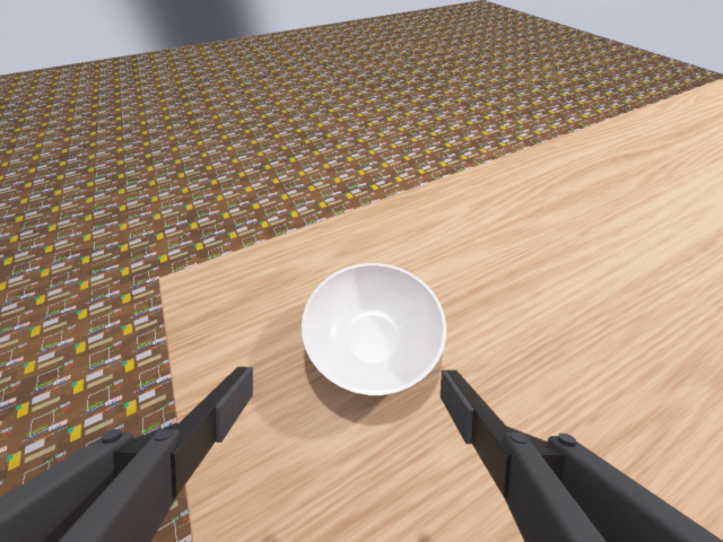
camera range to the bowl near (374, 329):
344 millimeters.
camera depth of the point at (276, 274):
397 millimeters.
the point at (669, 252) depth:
416 millimeters.
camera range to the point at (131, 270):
1440 millimeters.
